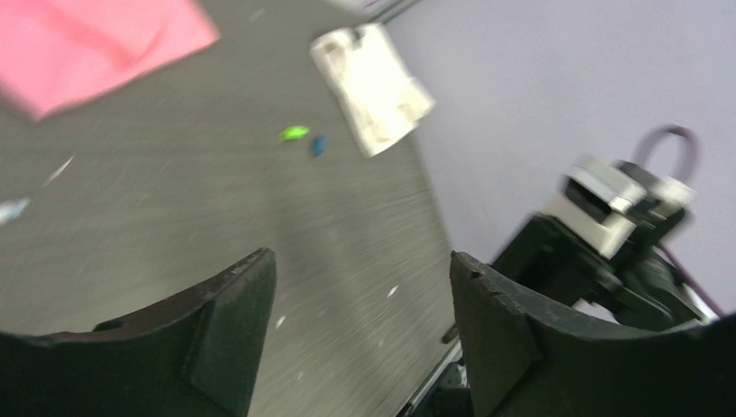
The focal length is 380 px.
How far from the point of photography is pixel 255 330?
0.392 feet

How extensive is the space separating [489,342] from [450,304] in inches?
27.01

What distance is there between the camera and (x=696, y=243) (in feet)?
2.097

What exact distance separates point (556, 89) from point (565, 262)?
1.833ft

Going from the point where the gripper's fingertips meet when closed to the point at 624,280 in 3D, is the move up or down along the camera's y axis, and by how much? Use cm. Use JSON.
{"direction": "down", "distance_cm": 4.4}

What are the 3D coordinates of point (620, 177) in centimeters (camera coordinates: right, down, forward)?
(17.0, -2.2, 25.0)

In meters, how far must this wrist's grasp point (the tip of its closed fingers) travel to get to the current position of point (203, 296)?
0.068

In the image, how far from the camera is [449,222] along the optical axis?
869 mm

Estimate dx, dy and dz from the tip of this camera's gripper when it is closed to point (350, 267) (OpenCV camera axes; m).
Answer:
(-0.022, 0.062, 0.382)

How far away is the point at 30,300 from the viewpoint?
24.9 centimetres

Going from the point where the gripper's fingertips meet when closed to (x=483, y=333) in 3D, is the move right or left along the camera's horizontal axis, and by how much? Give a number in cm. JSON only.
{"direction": "right", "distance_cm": 3.4}

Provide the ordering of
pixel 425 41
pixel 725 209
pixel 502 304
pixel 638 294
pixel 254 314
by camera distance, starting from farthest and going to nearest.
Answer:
pixel 425 41 → pixel 725 209 → pixel 638 294 → pixel 254 314 → pixel 502 304

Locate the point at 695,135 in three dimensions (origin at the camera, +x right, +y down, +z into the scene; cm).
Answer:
(55.0, -12.7, 62.2)

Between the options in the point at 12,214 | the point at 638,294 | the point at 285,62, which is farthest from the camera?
the point at 285,62

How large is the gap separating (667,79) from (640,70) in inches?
1.69

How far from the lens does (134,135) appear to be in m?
0.338

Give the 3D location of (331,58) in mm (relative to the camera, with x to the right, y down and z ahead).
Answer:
(-60, -255, 628)

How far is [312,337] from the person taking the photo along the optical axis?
0.438 metres

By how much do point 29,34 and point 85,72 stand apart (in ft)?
0.128

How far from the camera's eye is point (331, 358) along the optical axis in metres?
0.452

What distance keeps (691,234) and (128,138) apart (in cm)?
83.9

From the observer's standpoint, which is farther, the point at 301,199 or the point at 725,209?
the point at 725,209

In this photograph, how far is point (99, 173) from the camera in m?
0.305

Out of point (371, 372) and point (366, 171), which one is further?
point (366, 171)

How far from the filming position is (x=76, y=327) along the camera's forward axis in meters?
0.264

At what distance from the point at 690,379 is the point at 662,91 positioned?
0.792 meters

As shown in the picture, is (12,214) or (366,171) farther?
(366,171)
